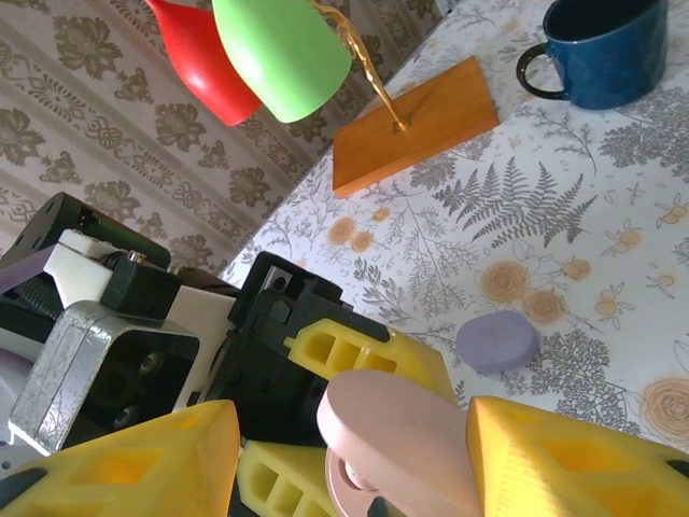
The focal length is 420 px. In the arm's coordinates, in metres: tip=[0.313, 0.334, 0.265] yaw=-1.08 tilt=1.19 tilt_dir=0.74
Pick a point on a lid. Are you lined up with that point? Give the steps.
Lid: at (404, 437)
Spot straight below the gripper: (352, 418)
Offset right in the image ≈ 0.008 m
Offset up in the image ≈ -0.003 m
Image right, in the arm's axes = (cos(yaw), sin(yaw)) = (cos(-1.08), sin(-1.08)) = (0.471, -0.882)
Image up, in the arm's axes = (-sin(yaw), cos(yaw)) = (0.882, 0.471)
Move = offset right · image right + offset up · image up = 0.008 · (0.471, -0.882) + (-0.003) · (0.882, 0.471) = (0.001, -0.008) m
Target = tip + move = (0.313, 0.334) + (0.001, -0.008) = (0.314, 0.326) m
Distance to move = √(0.001² + (-0.008)²) = 0.008 m
Lined up (within 0.02 m)? 0.008 < 0.02, so yes
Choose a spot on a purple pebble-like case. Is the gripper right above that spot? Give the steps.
Purple pebble-like case: at (495, 340)
Spot straight below the gripper: (352, 418)
Offset right in the image ≈ -0.008 m, after correcting for the viewing angle (in raw pixels, the point is right of the landing spot)
Offset up in the image ≈ 0.118 m
Image right, in the arm's axes = (cos(yaw), sin(yaw)) = (cos(-1.08), sin(-1.08)) = (0.471, -0.882)
Image up, in the arm's axes = (-sin(yaw), cos(yaw)) = (0.882, 0.471)
Move = offset right · image right + offset up · image up = -0.008 · (0.471, -0.882) + 0.118 · (0.882, 0.471) = (0.100, 0.063) m
Target = tip + move = (0.313, 0.334) + (0.100, 0.063) = (0.413, 0.397) m
Distance to move = √(0.100² + 0.063²) = 0.118 m
Lined up (within 0.02 m)? 0.118 ≥ 0.02, so no
